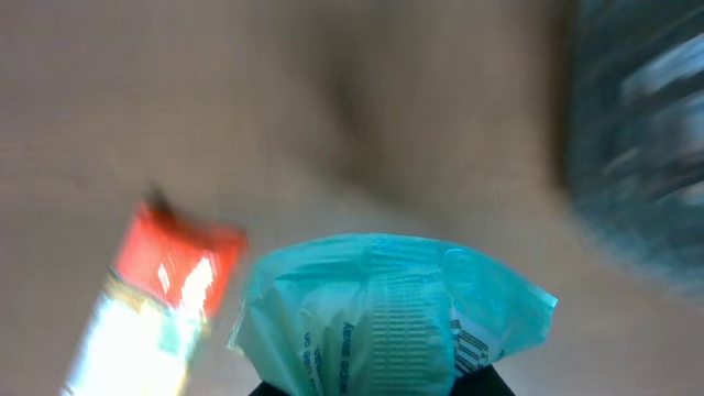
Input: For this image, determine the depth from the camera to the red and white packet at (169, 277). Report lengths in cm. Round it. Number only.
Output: 30
